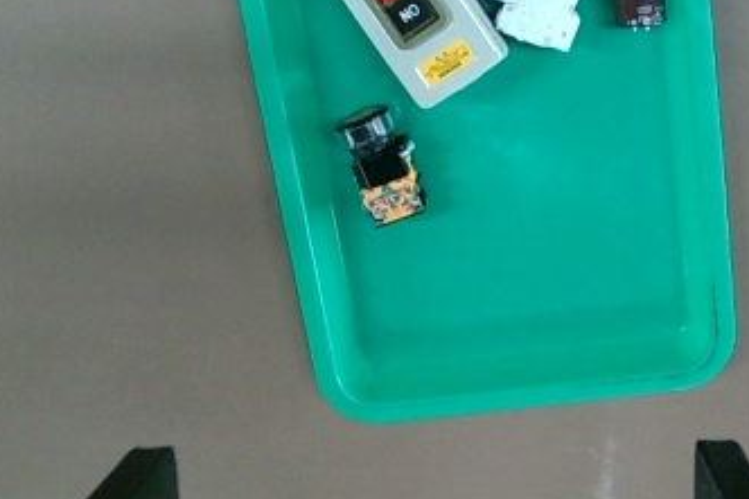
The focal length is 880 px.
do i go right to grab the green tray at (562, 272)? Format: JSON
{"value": true}

